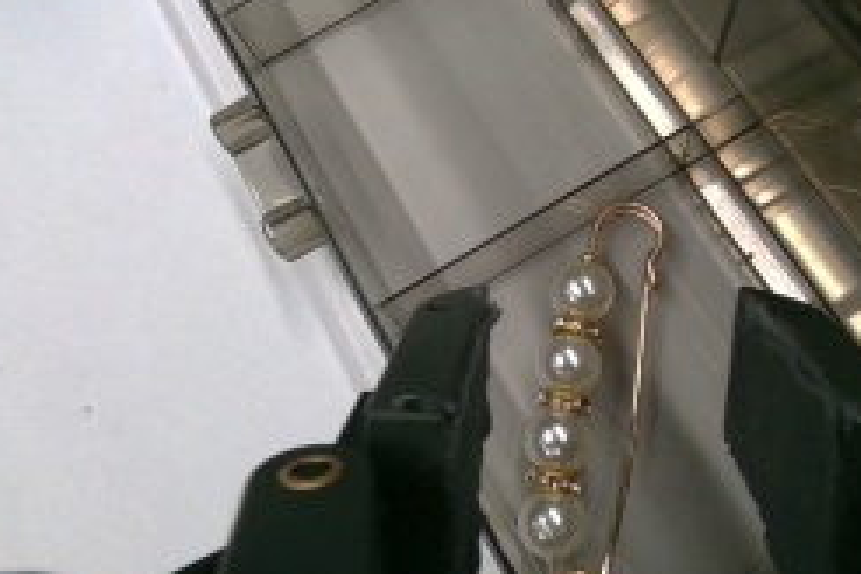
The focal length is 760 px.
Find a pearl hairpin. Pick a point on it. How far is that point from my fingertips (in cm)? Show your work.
Where the fingertips would meet: pixel (594, 334), depth ≈ 11.2 cm
Pearl hairpin: pixel (554, 526), depth ≈ 13.3 cm
Forward = object depth - fingertip depth = 13.3 - 11.2 = 2.1 cm
Right of the fingertips ≈ -0.5 cm
Down from the fingertips ≈ 3.5 cm
Distance = √(forward² + right² + down²) = √(2.1² + (-0.5)² + 3.5²) = 4.1 cm
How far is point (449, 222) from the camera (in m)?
0.156
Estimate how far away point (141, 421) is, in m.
0.148
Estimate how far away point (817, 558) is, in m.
0.074
